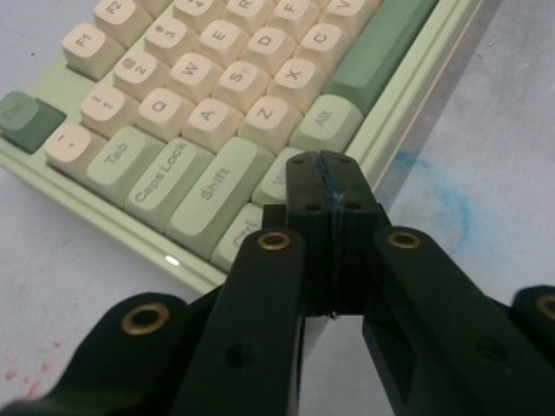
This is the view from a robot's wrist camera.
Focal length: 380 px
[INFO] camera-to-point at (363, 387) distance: 115 mm
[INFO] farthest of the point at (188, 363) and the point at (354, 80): the point at (354, 80)
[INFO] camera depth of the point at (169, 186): 125 mm
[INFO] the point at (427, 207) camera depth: 134 mm
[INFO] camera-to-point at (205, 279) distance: 118 mm
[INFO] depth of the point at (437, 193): 135 mm
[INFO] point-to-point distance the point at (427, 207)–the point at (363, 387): 66 mm
